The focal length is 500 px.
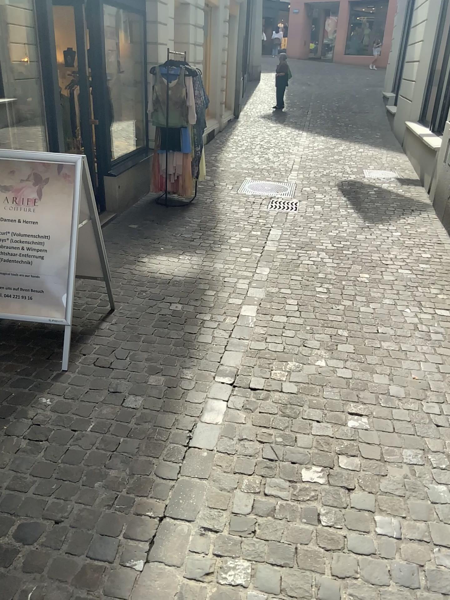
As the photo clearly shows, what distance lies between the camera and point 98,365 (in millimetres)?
2805

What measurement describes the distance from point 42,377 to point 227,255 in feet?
7.64

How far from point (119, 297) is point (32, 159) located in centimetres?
127

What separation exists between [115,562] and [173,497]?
345 mm

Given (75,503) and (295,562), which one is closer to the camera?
(295,562)

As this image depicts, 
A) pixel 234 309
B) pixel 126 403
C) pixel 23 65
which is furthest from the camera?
pixel 23 65

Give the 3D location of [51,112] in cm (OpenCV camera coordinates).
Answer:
(-144, -151, 416)

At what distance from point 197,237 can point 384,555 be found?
3670 millimetres

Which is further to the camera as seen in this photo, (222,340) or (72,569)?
(222,340)

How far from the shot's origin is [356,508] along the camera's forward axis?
6.36 ft

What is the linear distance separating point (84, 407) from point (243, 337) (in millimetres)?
1141

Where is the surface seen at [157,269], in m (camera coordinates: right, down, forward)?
(-0.57, -0.20, 4.20)

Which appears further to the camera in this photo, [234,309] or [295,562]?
[234,309]

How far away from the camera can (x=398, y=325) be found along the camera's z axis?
11.3 ft

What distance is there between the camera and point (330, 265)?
14.7 feet

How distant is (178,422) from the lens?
7.85 ft

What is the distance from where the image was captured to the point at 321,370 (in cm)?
286

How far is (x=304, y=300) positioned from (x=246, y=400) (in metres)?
1.40

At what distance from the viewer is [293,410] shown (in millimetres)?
2502

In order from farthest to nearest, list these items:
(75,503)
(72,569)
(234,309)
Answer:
1. (234,309)
2. (75,503)
3. (72,569)

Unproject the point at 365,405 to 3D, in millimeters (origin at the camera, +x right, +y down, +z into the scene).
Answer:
(729, 577, 2562)

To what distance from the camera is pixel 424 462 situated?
2.19 meters

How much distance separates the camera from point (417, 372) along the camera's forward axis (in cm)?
287
